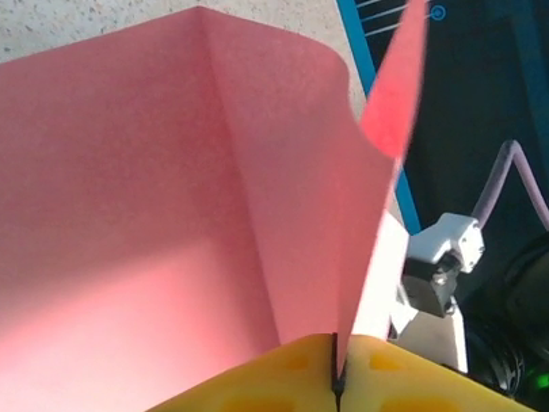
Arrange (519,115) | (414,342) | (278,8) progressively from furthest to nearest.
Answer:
(519,115) > (278,8) > (414,342)

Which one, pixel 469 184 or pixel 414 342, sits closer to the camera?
pixel 414 342

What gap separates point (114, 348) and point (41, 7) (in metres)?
0.185

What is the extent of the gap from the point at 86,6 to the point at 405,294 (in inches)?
9.75

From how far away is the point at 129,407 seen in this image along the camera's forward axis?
0.819 ft

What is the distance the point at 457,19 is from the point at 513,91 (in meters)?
0.108

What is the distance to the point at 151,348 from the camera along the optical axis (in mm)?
250

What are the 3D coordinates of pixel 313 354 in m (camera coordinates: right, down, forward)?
(0.006, 0.023, 0.083)

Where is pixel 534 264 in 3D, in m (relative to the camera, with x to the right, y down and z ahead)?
(0.130, 0.030, 0.254)

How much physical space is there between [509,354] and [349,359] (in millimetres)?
215

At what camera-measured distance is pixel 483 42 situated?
0.589 m

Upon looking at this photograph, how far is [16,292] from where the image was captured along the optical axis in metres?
0.226

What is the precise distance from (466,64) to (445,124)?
81mm

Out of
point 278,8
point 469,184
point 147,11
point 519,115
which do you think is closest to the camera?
point 147,11

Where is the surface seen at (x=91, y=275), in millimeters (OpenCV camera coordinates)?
(-78, 30, 239)

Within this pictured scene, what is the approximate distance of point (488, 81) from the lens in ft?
1.979

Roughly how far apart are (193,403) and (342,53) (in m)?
0.551

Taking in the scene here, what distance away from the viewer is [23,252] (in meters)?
0.226

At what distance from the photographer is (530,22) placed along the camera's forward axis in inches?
21.80

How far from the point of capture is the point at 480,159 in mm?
648

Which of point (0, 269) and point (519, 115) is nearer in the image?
point (0, 269)

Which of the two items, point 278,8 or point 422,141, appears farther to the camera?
point 422,141

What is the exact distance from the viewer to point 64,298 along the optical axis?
0.769 ft
